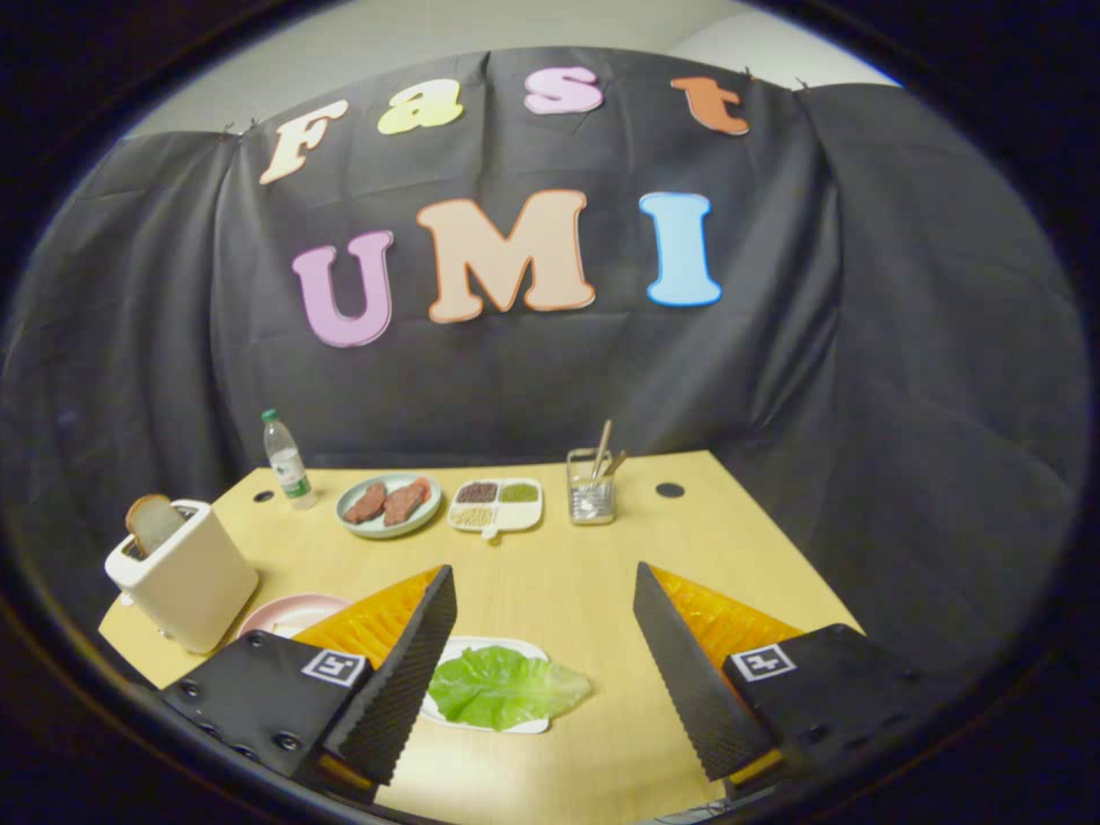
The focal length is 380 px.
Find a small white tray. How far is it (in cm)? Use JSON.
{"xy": [516, 513], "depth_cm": 61.0}
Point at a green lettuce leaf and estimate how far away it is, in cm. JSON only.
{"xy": [495, 689], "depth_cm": 26.8}
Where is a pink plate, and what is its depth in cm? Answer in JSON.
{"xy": [301, 609], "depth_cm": 35.2}
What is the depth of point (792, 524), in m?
0.837
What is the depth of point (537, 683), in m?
0.279
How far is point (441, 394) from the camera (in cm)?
83.3
